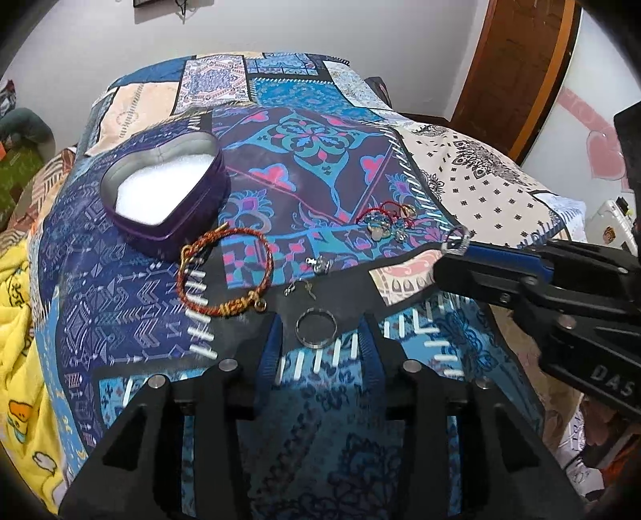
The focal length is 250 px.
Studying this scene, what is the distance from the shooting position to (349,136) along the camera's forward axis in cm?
22.0

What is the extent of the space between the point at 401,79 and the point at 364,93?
4.189ft

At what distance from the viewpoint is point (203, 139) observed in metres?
0.158

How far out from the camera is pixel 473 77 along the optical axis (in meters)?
1.273

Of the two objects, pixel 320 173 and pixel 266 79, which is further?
pixel 266 79

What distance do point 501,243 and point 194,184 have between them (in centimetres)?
23.7

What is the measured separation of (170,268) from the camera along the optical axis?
0.131 m

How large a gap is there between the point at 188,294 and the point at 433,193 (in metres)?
0.231

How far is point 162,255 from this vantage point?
128 mm

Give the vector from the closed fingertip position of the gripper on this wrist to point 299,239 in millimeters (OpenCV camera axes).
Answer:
(-15, -47, 32)

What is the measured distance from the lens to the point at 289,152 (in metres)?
0.193

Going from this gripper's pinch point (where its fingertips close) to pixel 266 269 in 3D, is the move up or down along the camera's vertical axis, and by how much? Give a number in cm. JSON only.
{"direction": "up", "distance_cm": 2.8}

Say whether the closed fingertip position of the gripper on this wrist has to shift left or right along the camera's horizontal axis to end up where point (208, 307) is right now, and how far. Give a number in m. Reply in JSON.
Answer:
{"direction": "left", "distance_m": 0.059}

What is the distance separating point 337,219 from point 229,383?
0.140 m

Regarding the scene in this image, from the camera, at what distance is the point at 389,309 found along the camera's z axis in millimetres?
138

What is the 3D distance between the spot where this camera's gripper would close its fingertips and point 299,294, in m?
0.020

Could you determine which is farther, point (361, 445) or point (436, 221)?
point (436, 221)

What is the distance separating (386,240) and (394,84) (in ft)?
5.924

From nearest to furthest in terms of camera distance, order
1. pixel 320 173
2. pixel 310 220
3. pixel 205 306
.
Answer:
1. pixel 205 306
2. pixel 310 220
3. pixel 320 173

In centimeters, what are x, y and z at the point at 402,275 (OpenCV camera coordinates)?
(5.3, 1.1, 15.6)

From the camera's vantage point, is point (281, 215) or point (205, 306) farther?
point (281, 215)

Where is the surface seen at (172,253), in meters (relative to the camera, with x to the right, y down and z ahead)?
(-0.090, -0.003, 0.129)

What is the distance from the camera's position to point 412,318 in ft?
0.436

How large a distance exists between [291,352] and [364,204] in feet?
0.437

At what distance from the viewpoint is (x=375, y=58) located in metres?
1.183

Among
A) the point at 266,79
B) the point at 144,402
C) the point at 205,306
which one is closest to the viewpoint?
the point at 144,402

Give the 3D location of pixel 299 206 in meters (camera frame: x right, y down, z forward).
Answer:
(-0.017, -0.038, 0.180)
